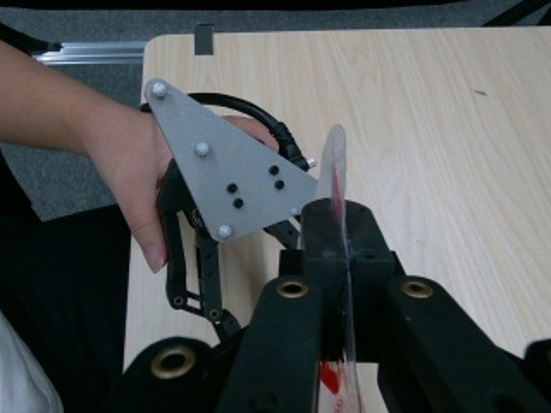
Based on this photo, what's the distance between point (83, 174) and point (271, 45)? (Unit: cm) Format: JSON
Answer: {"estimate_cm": 80.8}
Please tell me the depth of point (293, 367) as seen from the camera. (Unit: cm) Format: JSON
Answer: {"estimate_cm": 5.3}
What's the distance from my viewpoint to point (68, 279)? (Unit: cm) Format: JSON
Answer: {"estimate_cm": 38.0}
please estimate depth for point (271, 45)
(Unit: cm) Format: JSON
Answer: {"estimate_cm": 43.6}
